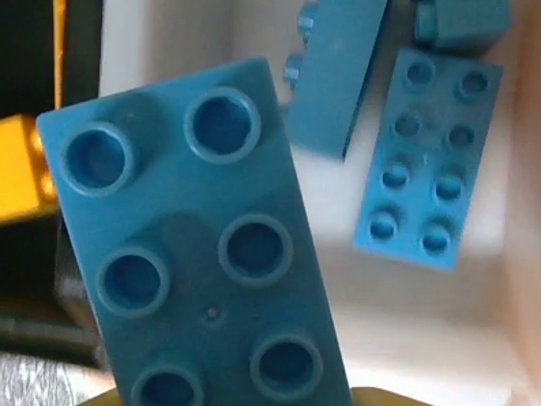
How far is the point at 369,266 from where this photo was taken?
0.189m

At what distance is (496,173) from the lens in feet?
0.594

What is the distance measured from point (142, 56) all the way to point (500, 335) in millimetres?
133

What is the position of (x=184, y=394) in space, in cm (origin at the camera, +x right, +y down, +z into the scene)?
(-1.3, 2.8, 7.7)

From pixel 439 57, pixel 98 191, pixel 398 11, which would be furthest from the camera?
pixel 398 11

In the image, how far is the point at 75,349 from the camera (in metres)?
0.169

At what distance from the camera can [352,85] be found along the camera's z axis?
15.7cm

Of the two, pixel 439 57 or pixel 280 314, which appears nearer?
pixel 280 314

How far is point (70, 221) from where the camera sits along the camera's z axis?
0.074 m

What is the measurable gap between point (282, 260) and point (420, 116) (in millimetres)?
101

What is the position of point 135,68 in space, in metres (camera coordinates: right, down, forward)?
(-0.031, -0.031, 0.121)

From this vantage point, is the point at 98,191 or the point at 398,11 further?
the point at 398,11

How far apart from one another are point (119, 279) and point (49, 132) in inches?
0.90

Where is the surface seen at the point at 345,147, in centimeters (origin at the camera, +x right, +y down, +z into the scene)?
(2.4, -1.7, 17.0)

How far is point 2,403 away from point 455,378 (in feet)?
0.609

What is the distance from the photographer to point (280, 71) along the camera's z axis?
0.192 m

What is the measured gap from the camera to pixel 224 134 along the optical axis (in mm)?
75

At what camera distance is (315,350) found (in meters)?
0.075

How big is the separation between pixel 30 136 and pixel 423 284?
0.145 m

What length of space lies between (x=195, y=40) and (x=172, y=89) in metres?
0.089

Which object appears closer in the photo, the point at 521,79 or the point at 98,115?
the point at 98,115

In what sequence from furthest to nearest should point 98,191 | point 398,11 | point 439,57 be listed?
point 398,11, point 439,57, point 98,191

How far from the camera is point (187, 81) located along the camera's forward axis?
73 mm
